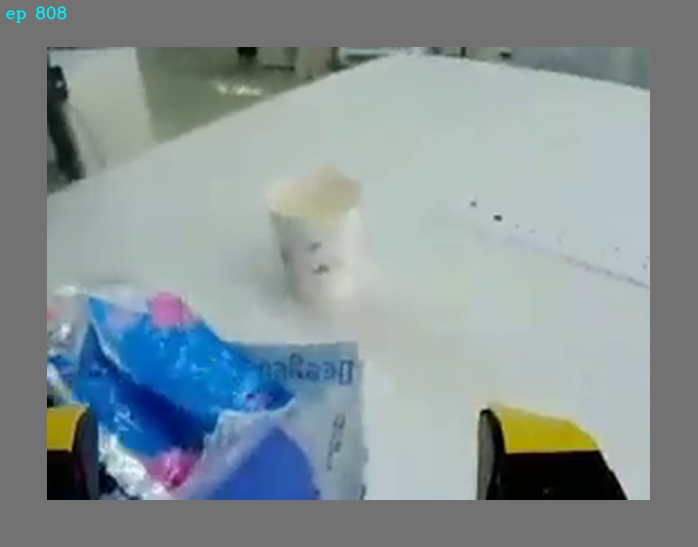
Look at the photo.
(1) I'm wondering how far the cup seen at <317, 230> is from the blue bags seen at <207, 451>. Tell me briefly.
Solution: Straight line: 16.1 cm.
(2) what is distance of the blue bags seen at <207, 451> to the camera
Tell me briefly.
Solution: 20.6 cm, roughly.
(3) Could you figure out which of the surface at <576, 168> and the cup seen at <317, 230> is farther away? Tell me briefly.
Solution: The surface at <576, 168> is the farther one.
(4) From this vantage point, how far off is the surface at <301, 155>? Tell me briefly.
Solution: Its depth is about 58.6 cm.
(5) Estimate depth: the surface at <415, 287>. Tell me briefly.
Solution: Close to 36.4 cm.
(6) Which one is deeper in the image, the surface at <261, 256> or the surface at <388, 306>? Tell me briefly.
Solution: It would be the surface at <261, 256>.
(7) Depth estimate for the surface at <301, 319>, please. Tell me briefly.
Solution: Estimated at 34.5 cm.
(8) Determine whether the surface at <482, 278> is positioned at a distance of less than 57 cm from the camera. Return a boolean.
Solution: true
